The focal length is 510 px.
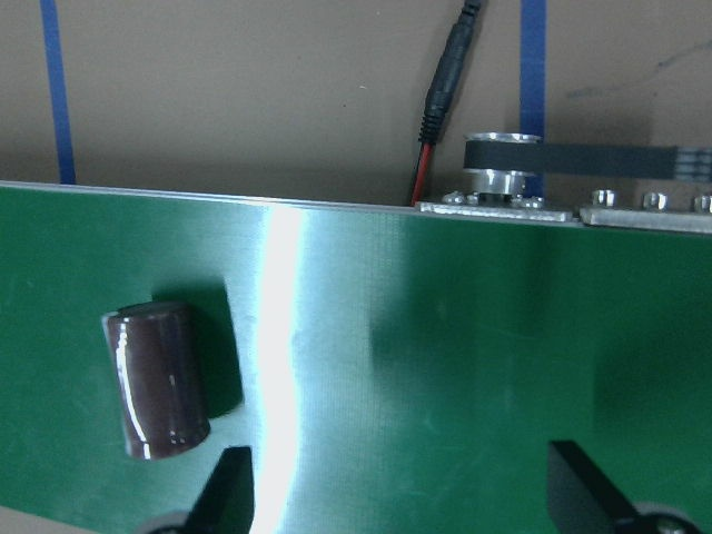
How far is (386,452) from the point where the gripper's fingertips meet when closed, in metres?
0.03

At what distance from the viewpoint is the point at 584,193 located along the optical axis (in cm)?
21.9

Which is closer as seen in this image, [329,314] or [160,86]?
[329,314]

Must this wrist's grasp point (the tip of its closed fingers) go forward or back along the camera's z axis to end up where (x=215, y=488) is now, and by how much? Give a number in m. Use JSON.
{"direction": "back", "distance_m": 0.038}

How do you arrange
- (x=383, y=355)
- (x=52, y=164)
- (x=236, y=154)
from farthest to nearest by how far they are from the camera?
1. (x=52, y=164)
2. (x=236, y=154)
3. (x=383, y=355)

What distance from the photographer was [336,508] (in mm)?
193

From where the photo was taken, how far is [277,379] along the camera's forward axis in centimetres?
19.2

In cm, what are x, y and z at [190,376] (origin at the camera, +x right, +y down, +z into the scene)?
(-6.4, 4.2, 19.2)

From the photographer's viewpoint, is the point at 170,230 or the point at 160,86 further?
the point at 160,86

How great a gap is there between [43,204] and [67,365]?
69mm

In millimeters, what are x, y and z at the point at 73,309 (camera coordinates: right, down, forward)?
(-120, 19, 214)

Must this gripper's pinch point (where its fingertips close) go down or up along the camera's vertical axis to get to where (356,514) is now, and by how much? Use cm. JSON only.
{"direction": "down", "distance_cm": 3.3}

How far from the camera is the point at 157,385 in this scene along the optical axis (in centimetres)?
18.4

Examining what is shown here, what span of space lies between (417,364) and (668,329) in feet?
0.25

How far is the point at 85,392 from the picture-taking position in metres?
0.22

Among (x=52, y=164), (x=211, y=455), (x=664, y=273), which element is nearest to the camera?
(x=664, y=273)

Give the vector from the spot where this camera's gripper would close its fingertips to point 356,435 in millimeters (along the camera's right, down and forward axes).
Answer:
(-13, 2, 27)

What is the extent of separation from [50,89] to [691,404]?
0.33m

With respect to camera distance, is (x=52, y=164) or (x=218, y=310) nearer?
(x=218, y=310)

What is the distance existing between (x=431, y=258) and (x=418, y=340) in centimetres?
2.9

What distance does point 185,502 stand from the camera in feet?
0.69

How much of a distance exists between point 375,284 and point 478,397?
51 millimetres

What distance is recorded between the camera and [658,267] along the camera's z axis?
151mm

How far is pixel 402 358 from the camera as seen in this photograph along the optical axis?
0.583 ft

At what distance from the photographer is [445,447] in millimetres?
178

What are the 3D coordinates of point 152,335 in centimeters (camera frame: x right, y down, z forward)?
(-7.4, 2.5, 18.2)

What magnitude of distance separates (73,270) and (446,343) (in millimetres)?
154
